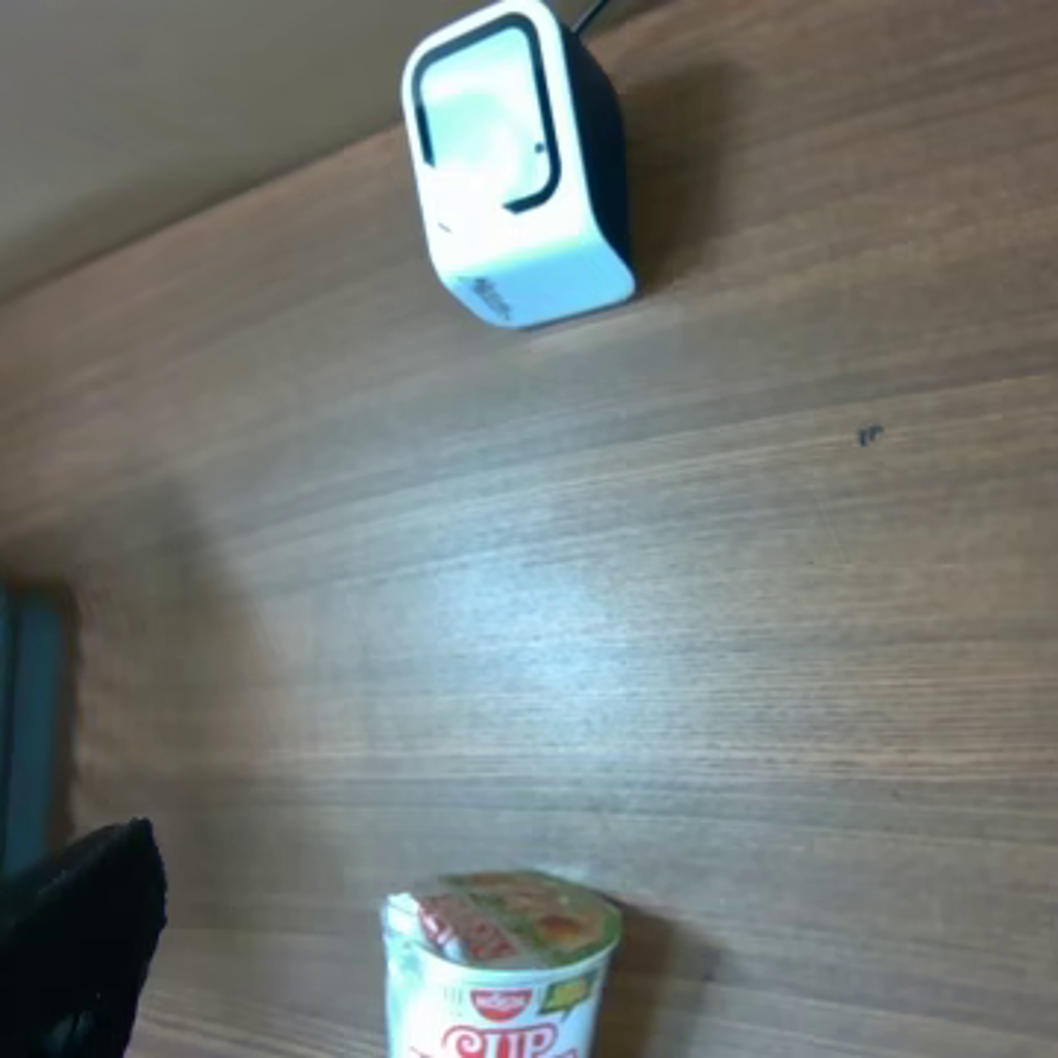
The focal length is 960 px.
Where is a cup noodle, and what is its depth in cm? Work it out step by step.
Location: (498, 938)
Edge pixels: (389, 965), (606, 965)
Apparent size = 606 - 389 = 217 px
Actual size ≈ 8.3 cm
Distance = focal length × actual size / apparent size = 960 × 8.3 / 217 = 36.7 cm
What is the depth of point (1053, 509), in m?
0.349
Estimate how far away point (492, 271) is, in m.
0.440
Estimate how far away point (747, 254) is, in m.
0.434
